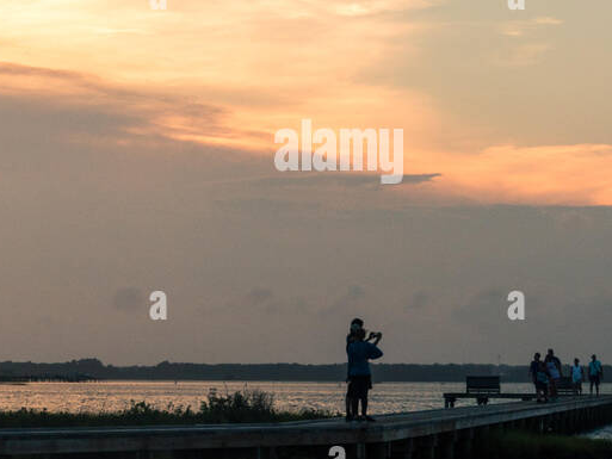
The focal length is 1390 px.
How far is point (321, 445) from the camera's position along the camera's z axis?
3188 cm

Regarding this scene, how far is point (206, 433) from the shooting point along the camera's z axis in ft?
98.4

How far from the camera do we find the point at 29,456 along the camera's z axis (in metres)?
26.3

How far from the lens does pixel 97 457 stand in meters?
29.7

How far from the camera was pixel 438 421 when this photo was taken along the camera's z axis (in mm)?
39482

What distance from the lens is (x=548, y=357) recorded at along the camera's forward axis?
74.1 metres

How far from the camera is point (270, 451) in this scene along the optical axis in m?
36.3

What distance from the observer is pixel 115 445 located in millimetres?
27324
